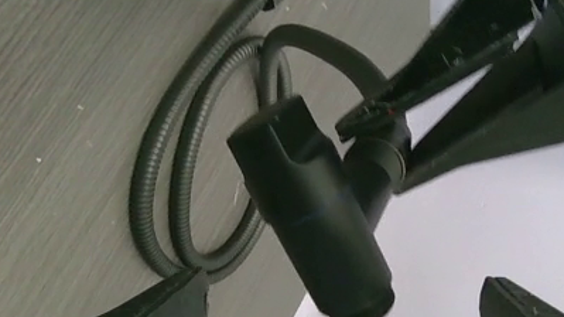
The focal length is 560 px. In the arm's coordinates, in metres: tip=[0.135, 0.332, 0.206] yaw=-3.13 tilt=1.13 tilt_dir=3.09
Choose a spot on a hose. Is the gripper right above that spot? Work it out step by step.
Hose: pixel (190, 99)
Where the gripper would land: (340, 282)
Gap right in the image ≈ 0.142 m (measured parallel to the ground, though from here the point appears left of the landing spot)
Gap up in the image ≈ -0.119 m (measured parallel to the ground, though from here the point appears above the landing spot)
Image right, in the arm's axes = (cos(yaw), sin(yaw)) = (cos(-3.13), sin(-3.13)) = (-1.000, -0.012)
Image up, in the arm's axes = (-sin(yaw), cos(yaw)) = (0.012, -1.000)
Move = gap right * image right + gap up * image up = 0.142 * (-1.000, -0.012) + (-0.119) * (0.012, -1.000) = (-0.143, 0.117) m
Target = tip + move = (0.135, 0.332) + (-0.143, 0.117) = (-0.008, 0.449) m
Distance to move = sqrt((-0.143)^2 + 0.117^2) = 0.185 m
Lined up (within 0.02 m)? 0.185 >= 0.02, so no
